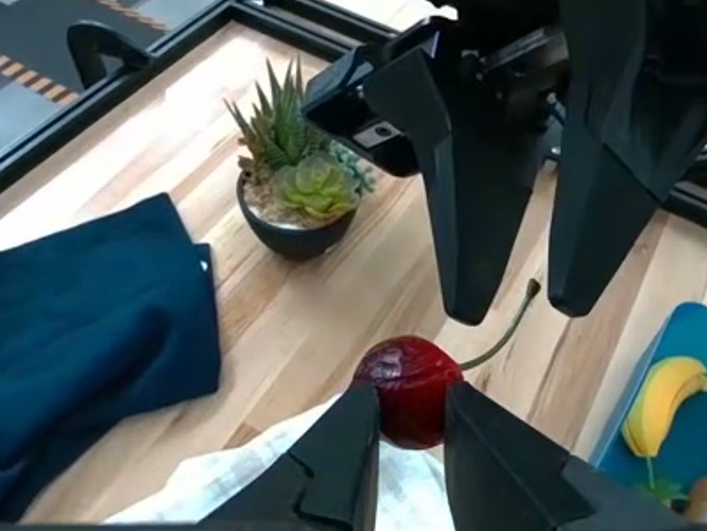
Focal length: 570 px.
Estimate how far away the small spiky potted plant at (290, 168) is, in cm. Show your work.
Actual size: about 12.1 cm
Opposite edges: (253, 112), (338, 239)
Size in the image = sqrt((338 - 253)^2 + (239 - 112)^2) = 153 px
Depth = focal length * actual size / size in the image = 570 * 12.1 / 153 = 45.1 cm
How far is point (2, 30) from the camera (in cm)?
201.4
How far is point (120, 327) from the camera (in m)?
0.414
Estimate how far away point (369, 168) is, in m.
0.513
